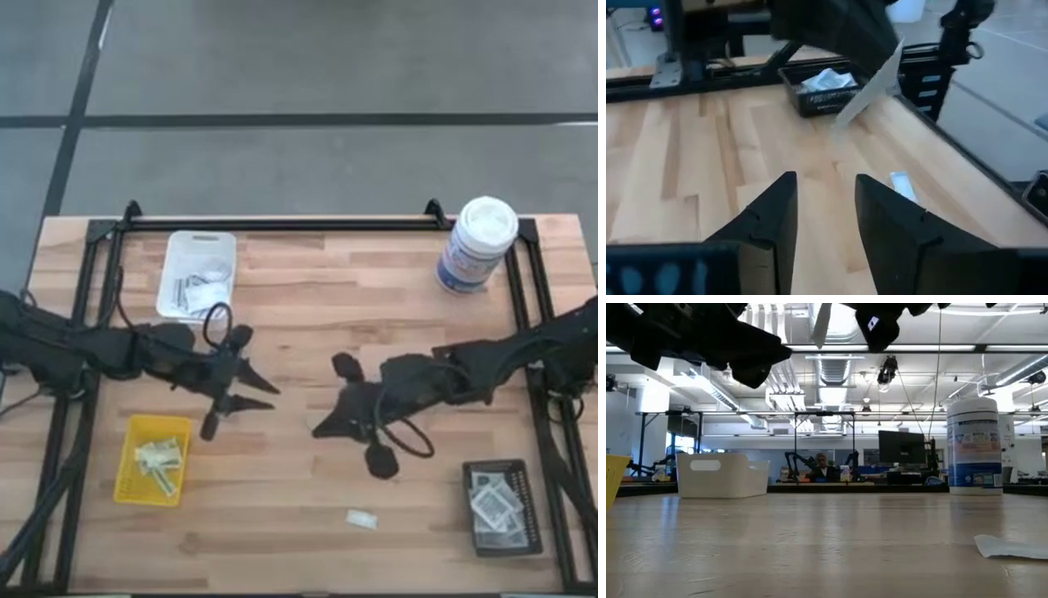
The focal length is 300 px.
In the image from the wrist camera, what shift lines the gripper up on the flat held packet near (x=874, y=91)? Adjust 3.2cm right and 2.0cm up.
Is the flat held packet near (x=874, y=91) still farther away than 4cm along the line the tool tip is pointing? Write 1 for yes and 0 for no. 1
